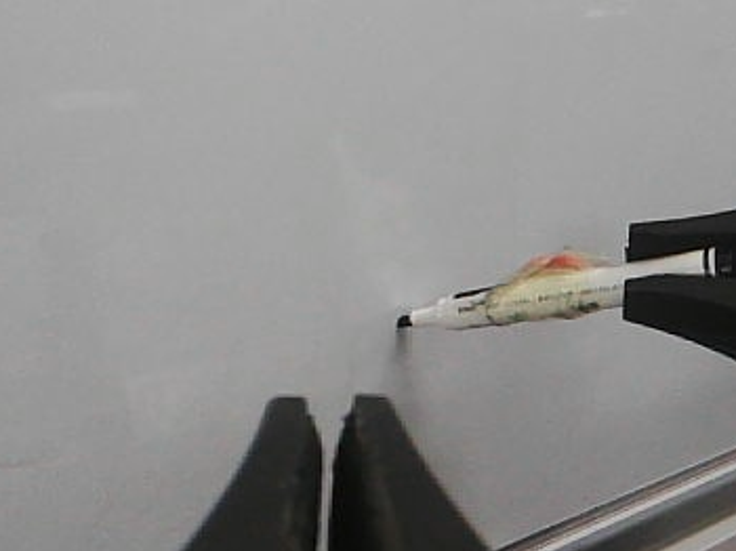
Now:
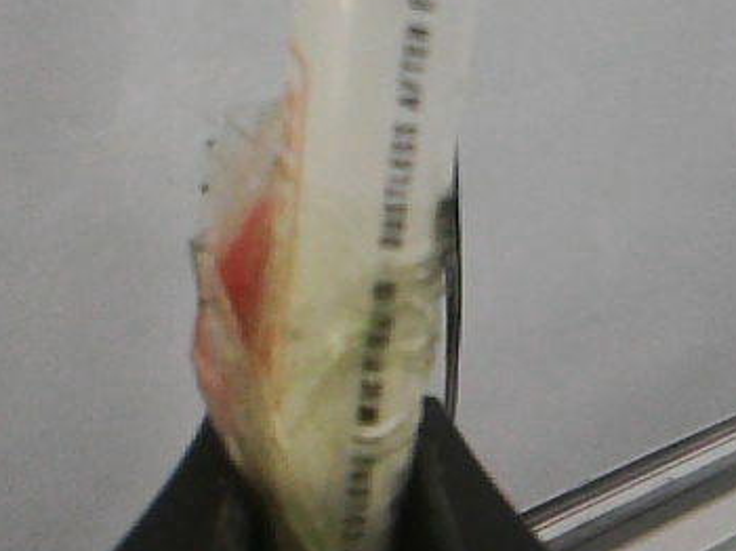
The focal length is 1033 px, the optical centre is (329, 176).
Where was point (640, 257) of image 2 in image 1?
[499, 412]
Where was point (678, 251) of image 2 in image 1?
[518, 410]
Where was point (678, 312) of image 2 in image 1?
[526, 445]
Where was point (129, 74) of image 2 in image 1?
[287, 329]
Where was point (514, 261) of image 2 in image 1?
[437, 412]
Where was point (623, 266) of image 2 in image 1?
[491, 417]
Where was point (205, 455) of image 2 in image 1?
on the gripper
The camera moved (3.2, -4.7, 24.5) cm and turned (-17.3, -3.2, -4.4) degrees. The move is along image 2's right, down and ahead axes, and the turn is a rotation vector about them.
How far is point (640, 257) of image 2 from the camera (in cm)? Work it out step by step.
Match in image 1: (499, 412)
Lens distortion: small
Corrected for the turn = (499, 412) rotated by (17.3, 3.2, 4.4) degrees = (548, 111)
Disparity in y = 111 − 257 = -146 px
Pixels from centre = 111 − 176 = -65 px
Depth = (focal length × move down − pixels from centre × move ahead) / disparity = (1033 × (-4.7) − (-65) × 24.5) / (-146) = (-4855.1 − (-1592.5)) / (-146) = -3262.6 / (-146) = 22.3 cm
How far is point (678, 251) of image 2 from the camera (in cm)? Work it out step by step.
Match in image 1: (518, 410)
Lens distortion: small
Corrected for the turn = (518, 410) rotated by (17.3, 3.2, 4.4) degrees = (567, 111)
Disparity in y = 111 − 251 = -140 px
Pixels from centre = 111 − 176 = -65 px
Depth = (focal length × move down − pixels from centre × move ahead) / disparity = (1033 × (-4.7) − (-65) × 24.5) / (-140) = (-4855.1 − (-1592.5)) / (-140) = -3262.6 / (-140) = 23.3 cm
